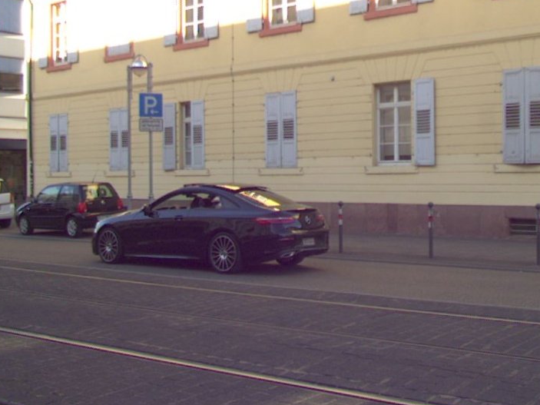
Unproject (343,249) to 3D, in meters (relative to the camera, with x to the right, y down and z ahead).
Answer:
(1.18, 0.71, 12.12)

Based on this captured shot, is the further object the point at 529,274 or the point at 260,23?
the point at 260,23

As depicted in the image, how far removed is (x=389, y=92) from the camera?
63.5ft

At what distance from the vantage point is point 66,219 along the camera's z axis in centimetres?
2068

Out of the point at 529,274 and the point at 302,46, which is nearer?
the point at 529,274

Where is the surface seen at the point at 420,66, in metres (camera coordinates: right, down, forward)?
(3.59, -3.14, 18.02)

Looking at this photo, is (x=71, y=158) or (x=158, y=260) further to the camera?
(x=71, y=158)

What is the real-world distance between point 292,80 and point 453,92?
4.82 metres

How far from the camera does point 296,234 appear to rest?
11627 mm

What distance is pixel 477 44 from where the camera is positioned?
17.0m

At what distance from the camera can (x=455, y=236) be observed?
17.5 m

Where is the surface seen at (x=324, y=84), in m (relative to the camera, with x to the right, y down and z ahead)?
(1.45, -3.01, 19.87)

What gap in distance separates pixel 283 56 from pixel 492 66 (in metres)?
6.12

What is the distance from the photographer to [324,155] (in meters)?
20.0

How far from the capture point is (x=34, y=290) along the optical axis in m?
10.3

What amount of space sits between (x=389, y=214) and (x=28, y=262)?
8449mm

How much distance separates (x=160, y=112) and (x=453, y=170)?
7.25 m

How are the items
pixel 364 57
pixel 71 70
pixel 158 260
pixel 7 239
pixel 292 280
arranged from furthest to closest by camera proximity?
pixel 71 70
pixel 7 239
pixel 364 57
pixel 158 260
pixel 292 280

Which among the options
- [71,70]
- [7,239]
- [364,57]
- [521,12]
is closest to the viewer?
[521,12]

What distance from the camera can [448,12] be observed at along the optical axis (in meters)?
17.4

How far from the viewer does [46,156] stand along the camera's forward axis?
92.9ft

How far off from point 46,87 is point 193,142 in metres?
8.14

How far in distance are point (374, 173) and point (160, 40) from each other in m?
9.04
